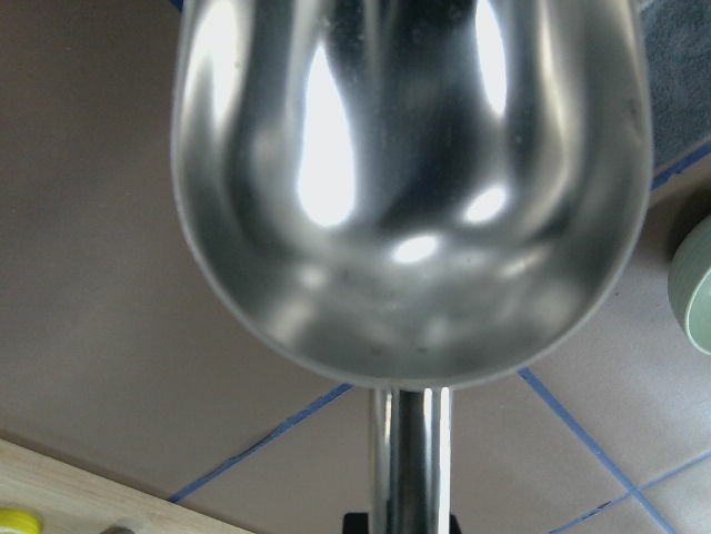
Pixel x=467, y=332 is at a depth of 11.2 centimetres.
Of the two, pixel x=69, y=226 and pixel x=10, y=358, the one nearest the camera is pixel x=69, y=226.
Of pixel x=170, y=306 and pixel x=443, y=411, the camera is closer to pixel x=443, y=411.
